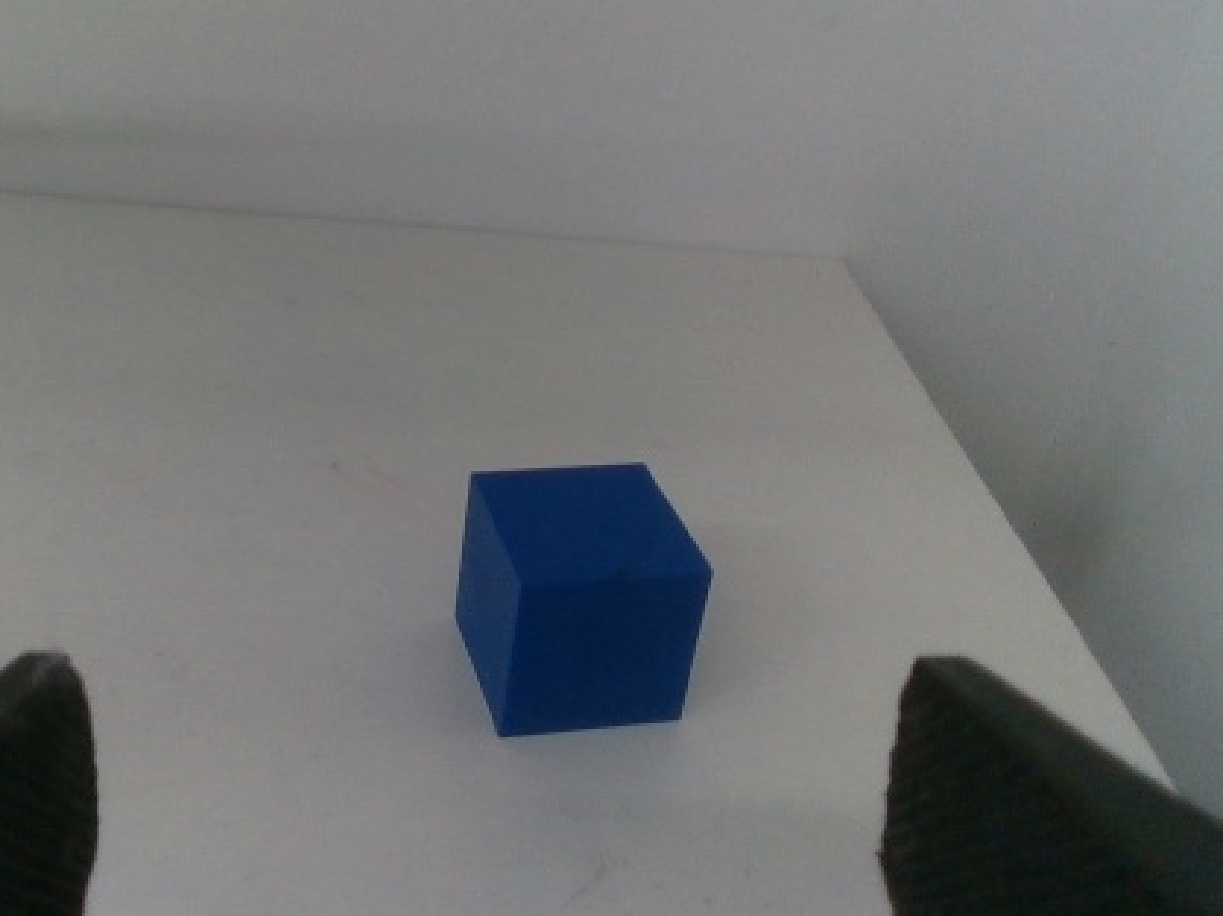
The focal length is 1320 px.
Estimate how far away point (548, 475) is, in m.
0.362
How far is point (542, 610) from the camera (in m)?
0.324
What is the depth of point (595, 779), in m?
0.337
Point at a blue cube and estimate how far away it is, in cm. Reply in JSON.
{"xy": [583, 598], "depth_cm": 32.5}
